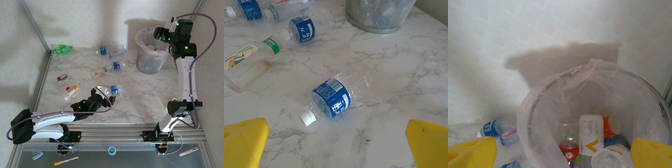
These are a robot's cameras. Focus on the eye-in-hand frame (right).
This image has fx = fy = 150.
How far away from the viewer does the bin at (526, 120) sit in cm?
31
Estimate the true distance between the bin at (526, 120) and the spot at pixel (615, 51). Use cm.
29
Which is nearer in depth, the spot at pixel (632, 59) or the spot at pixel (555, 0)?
spot at pixel (555, 0)
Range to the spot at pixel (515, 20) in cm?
34
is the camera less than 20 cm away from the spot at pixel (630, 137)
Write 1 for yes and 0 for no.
0
